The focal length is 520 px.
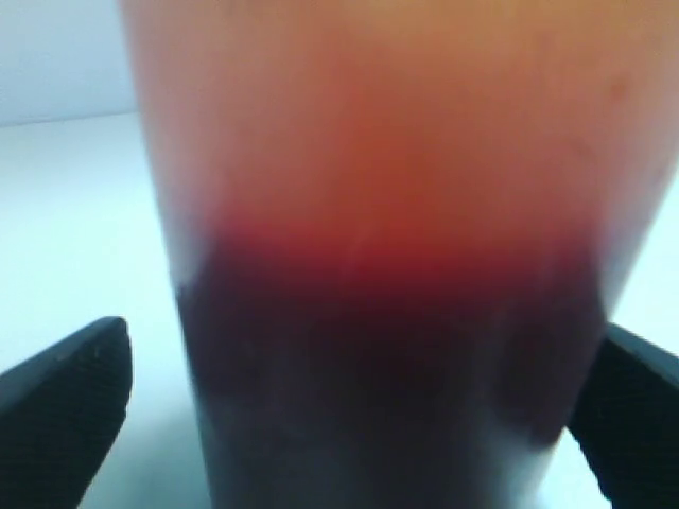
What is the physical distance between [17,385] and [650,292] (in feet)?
0.66

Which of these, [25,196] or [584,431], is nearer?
[584,431]

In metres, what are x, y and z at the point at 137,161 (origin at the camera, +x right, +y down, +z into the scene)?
(-0.097, -0.034, 0.255)

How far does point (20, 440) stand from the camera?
73 mm

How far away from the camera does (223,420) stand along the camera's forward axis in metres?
0.08

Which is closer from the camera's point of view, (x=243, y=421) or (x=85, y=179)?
(x=243, y=421)

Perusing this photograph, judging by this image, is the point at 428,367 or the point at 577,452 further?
the point at 577,452

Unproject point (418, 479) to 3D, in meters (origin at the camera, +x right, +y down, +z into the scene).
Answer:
(0.012, 0.036, 0.076)

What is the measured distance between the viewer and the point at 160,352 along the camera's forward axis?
0.16 metres

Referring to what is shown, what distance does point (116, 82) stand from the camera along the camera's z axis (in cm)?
28.3

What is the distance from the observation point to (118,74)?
0.28m

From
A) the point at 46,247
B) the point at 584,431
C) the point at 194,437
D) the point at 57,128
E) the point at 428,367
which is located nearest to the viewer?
the point at 428,367

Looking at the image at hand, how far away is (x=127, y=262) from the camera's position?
0.19m

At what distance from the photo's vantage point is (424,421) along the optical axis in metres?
0.07

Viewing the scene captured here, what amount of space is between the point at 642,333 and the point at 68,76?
28.2cm

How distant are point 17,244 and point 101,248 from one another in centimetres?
3.1

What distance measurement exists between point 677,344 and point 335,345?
0.16 m

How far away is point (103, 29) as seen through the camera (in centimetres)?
25.9

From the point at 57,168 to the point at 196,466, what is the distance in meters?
0.17

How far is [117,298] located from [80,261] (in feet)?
0.09

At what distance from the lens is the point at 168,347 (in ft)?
0.52

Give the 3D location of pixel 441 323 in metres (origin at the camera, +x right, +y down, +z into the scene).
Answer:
(0.012, 0.011, 0.062)

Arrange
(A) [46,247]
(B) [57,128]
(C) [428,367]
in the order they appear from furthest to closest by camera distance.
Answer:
(B) [57,128], (A) [46,247], (C) [428,367]
